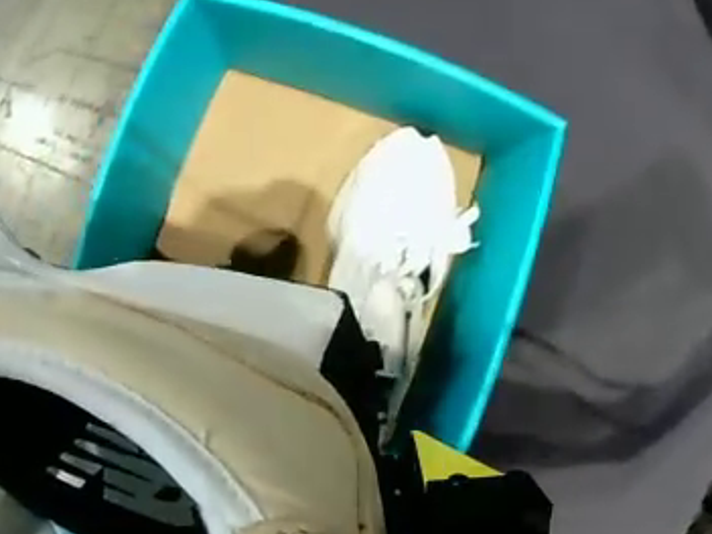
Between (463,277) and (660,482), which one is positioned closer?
(463,277)

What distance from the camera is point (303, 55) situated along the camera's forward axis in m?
0.317

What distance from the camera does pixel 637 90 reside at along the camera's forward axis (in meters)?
0.454

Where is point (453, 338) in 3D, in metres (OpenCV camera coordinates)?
(0.082, 0.060, 0.354)

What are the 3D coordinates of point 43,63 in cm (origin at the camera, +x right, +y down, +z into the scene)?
(-106.9, -68.5, 104.7)

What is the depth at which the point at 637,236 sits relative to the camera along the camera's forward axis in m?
0.458

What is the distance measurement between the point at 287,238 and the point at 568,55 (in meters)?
0.405

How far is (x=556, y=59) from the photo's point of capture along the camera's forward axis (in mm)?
435

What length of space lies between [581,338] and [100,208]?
49.6cm

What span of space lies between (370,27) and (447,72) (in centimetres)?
18.4

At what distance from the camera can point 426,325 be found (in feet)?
1.373

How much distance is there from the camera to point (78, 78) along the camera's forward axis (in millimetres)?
1071

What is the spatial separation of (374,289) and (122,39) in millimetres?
1313

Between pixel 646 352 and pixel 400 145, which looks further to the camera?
pixel 646 352

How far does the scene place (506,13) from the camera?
0.425m

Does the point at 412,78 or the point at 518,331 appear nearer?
the point at 412,78

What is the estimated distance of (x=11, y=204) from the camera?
1.054 m

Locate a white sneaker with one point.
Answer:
(136, 362)
